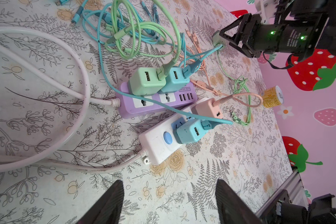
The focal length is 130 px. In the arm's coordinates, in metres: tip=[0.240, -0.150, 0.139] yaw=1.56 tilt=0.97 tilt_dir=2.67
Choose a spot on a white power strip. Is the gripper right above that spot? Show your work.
White power strip: at (154, 150)
Where the gripper would land: (119, 176)
Offset right in the picture ≈ 0.040 m
Offset up in the picture ≈ 0.034 m
Picture right, in the arm's axes = (cos(yaw), sin(yaw)) = (cos(1.56), sin(1.56)) = (0.011, 1.000)
Picture up, in the arm's axes = (-sin(yaw), cos(yaw)) = (-1.000, 0.011)
Move = offset right × picture right + offset up × picture up = 0.040 × (0.011, 1.000) + 0.034 × (-1.000, 0.011) = (-0.034, 0.040) m
Target = tip + move = (0.240, -0.150) + (-0.034, 0.040) = (0.206, -0.110) m
Length of the move = √((-0.034)² + 0.040²) = 0.052 m
Lined up (within 0.02 m)? 0.052 ≥ 0.02, so no
